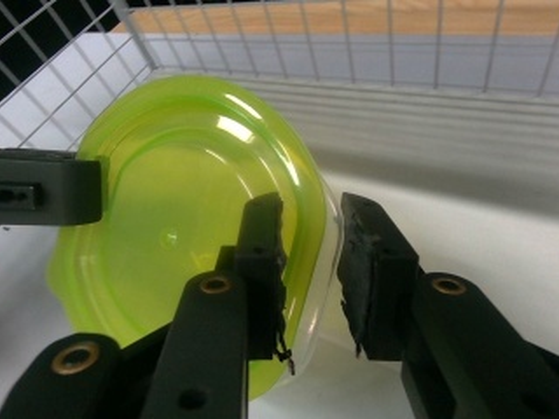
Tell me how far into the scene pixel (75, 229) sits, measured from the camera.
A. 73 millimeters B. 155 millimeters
B
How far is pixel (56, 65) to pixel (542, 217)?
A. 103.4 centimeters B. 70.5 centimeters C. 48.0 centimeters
C
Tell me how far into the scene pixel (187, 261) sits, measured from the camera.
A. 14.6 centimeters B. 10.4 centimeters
A
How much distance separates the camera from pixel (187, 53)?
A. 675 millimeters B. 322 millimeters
B
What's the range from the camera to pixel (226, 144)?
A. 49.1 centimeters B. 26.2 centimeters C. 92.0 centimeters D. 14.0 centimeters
D
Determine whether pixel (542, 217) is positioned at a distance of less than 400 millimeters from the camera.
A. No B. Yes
B
